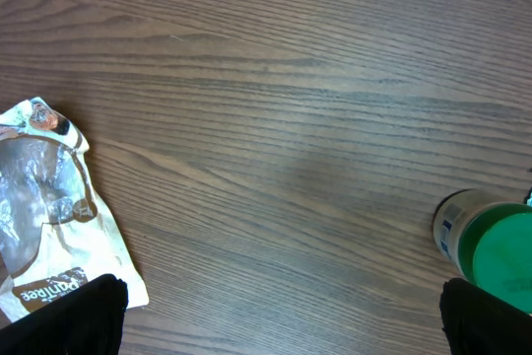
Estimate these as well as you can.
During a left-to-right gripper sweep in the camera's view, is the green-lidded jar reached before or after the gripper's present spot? After
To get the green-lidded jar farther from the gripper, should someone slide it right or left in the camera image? Right
